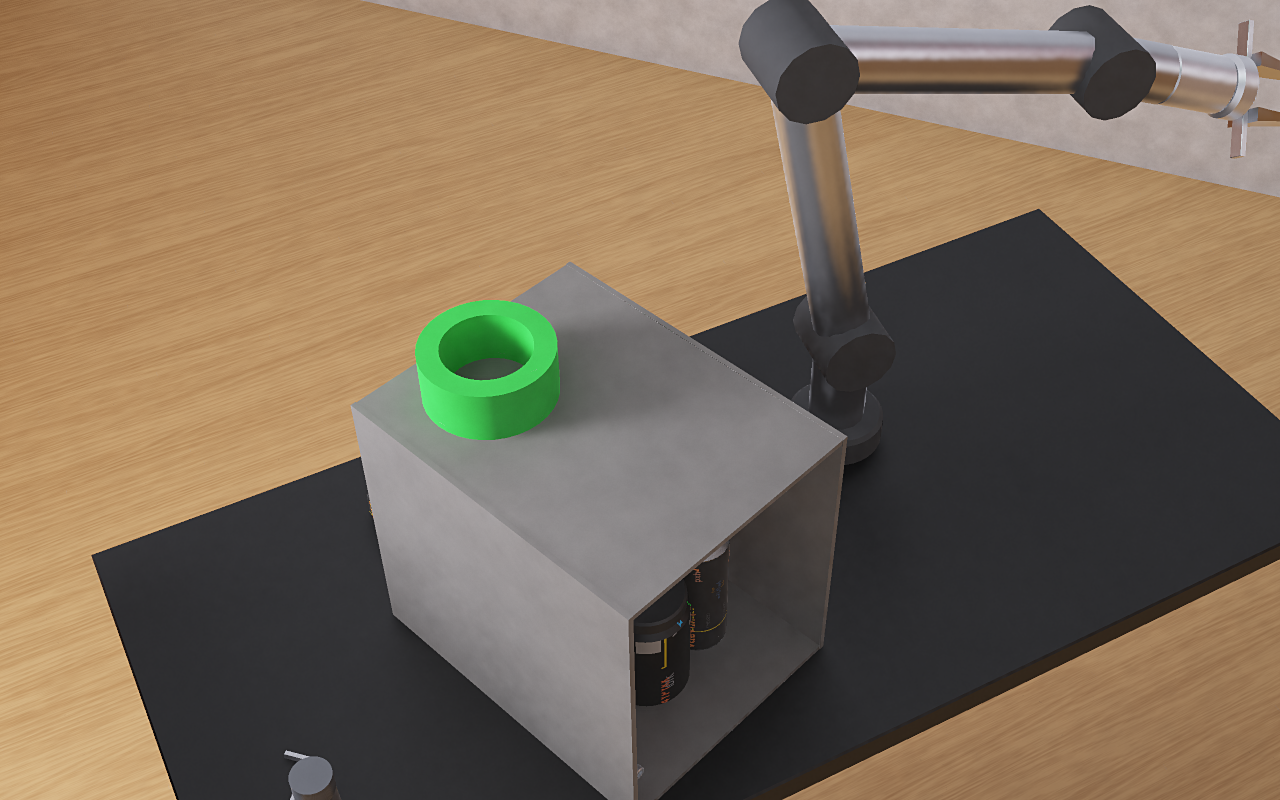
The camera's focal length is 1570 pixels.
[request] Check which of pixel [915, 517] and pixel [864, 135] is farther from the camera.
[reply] pixel [864, 135]
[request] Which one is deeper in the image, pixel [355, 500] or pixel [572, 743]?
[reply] pixel [355, 500]
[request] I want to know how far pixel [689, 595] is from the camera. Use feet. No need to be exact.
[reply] about 4 feet
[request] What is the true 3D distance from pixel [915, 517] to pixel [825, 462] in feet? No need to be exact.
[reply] about 1 foot
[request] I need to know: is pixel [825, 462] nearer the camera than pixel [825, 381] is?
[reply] yes
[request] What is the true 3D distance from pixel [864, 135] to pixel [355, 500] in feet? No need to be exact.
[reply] about 7 feet
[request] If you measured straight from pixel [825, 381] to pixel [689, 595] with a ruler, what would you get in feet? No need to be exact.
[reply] about 1 foot
